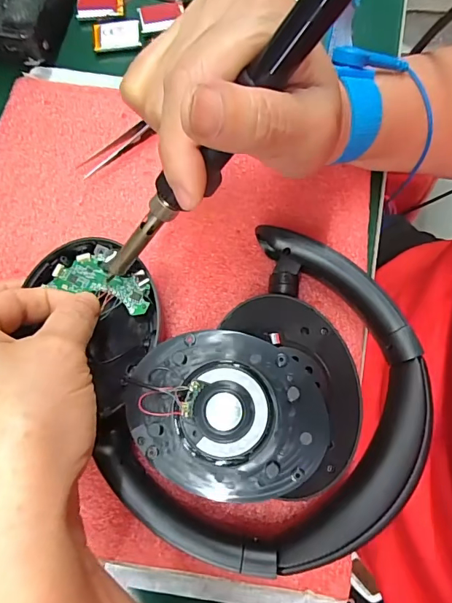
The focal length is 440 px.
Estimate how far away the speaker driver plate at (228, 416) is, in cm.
19.8
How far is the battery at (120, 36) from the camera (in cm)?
28.7
